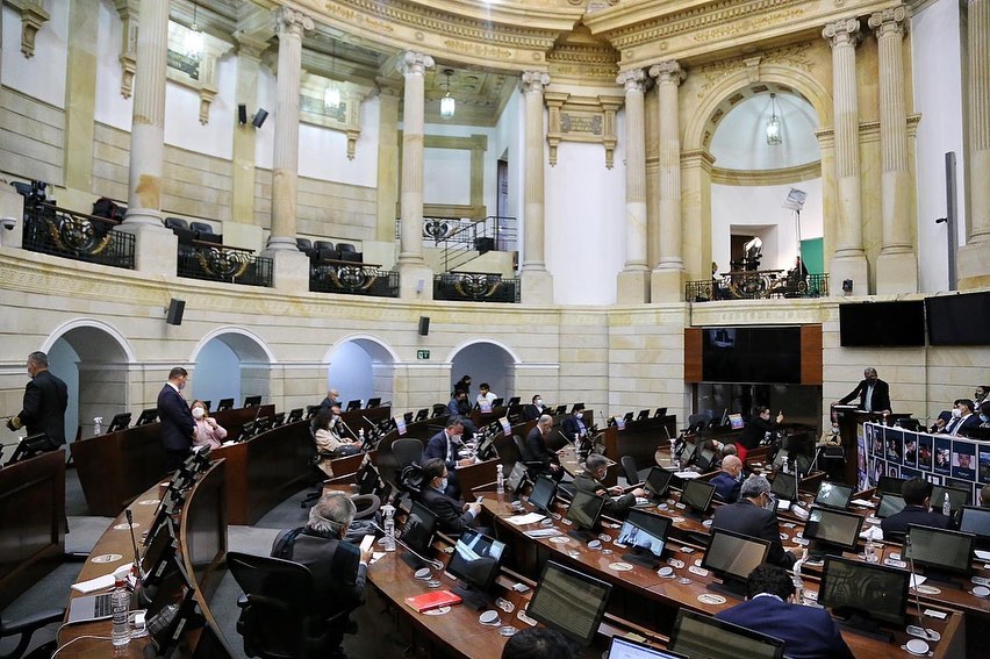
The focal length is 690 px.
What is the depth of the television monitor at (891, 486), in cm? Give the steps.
Opposite edges: (875, 493), (907, 480)
Real span ≈ 41.0 cm
Span in pixels = sqrt((907 - 875)^2 + (493 - 480)^2) = 35 px
Distance from the camera = focal length * real span / span in pixels = 690 * 41.0 / 35 = 808.3 cm
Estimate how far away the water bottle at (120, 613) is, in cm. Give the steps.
Opposite edges: (121, 579), (120, 646)
Real span ≈ 35.4 cm
Span in pixels = sqrt((121 - 120)^2 + (646 - 579)^2) = 67 px
Distance from the camera = focal length * real span / span in pixels = 690 * 35.4 / 67 = 364.6 cm
